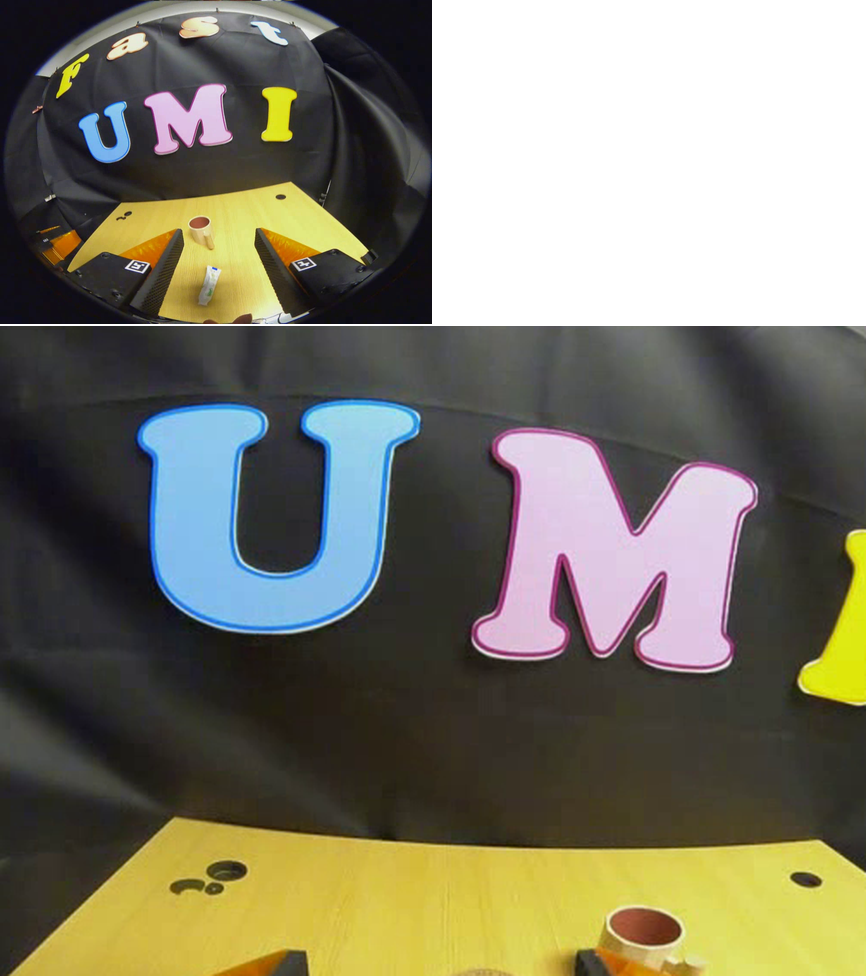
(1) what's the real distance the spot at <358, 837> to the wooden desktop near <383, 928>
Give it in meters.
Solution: I'd say 0.224 m.
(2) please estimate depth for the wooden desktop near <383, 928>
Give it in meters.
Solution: I'd say 0.542 m.
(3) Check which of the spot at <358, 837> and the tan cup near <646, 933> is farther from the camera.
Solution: The spot at <358, 837> lies farther out.
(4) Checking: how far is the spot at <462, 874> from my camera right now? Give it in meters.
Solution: About 0.674 m.
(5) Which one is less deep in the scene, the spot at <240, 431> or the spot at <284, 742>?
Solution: Going with the spot at <240, 431>.
